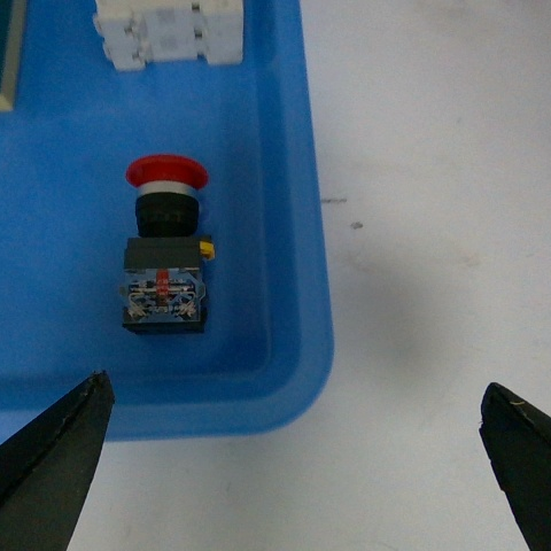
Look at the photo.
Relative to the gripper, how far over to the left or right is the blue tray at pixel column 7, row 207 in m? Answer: 0.133 metres left
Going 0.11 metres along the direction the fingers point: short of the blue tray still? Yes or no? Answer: yes
